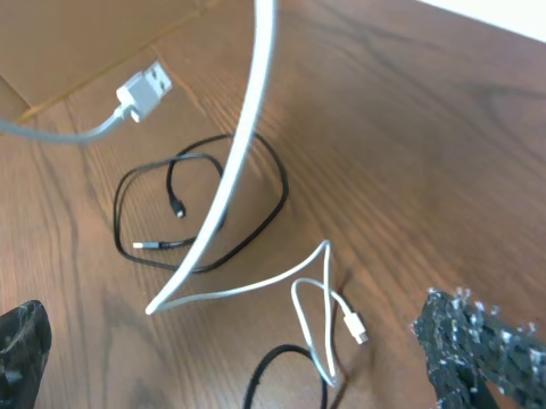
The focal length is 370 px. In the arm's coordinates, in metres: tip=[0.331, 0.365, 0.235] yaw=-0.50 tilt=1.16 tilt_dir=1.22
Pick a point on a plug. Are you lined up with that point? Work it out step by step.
Plug: pixel (141, 94)
Going straight down, the gripper lands: below the picture
Gap right in the picture ≈ -0.029 m
Gap up in the picture ≈ 0.095 m
Picture right, in the arm's axes = (cos(yaw), sin(yaw)) = (cos(-0.50), sin(-0.50)) = (0.878, -0.479)
Picture up, in the arm's axes = (-sin(yaw), cos(yaw)) = (0.479, 0.878)
Move = gap right × picture right + gap up × picture up = -0.029 × (0.878, -0.479) + 0.095 × (0.479, 0.878) = (0.020, 0.097) m
Goal = tip + move = (0.331, 0.365) + (0.020, 0.097) = (0.351, 0.462) m
Length of the move = √(0.020² + 0.097²) = 0.099 m
Lined up (within 0.02 m)? 0.099 ≥ 0.02, so no
